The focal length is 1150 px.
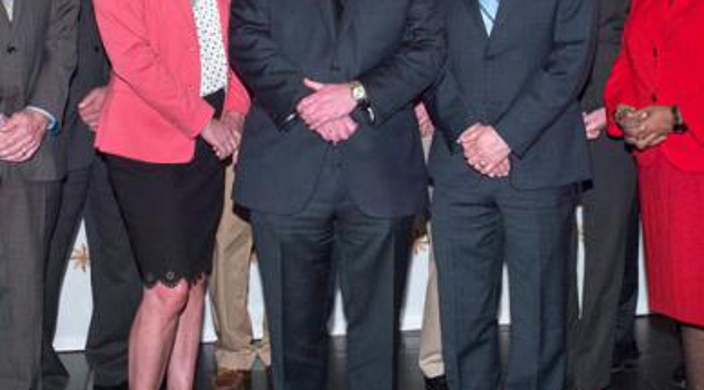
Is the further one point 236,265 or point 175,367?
point 236,265

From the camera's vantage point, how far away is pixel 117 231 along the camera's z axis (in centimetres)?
409

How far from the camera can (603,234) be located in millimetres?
3816

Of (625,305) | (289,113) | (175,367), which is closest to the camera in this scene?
(289,113)

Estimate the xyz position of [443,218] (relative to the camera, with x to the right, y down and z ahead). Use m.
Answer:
(0.26, 0.07, 3.20)

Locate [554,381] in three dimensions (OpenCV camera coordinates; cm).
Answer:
(57, 53, 325)

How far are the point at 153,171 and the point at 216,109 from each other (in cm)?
26

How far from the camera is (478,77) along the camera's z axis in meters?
3.12

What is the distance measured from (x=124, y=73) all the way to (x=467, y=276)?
1090 mm

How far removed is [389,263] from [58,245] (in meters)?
1.43

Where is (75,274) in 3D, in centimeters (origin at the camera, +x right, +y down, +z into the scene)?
(-115, 33, 483)

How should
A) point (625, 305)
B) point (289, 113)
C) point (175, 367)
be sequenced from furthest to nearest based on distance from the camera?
point (625, 305) > point (175, 367) > point (289, 113)

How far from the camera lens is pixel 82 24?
3.77 metres

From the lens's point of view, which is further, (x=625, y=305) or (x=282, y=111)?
(x=625, y=305)

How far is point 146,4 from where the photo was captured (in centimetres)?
308

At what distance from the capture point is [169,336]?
3.34 meters

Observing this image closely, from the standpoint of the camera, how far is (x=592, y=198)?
383 centimetres

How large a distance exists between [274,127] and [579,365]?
1491 mm

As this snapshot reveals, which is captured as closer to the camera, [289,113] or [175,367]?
[289,113]

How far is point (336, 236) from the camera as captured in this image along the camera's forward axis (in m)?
3.16

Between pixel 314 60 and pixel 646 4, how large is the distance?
1.04m

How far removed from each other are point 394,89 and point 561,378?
97 cm

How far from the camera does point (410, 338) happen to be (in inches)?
194
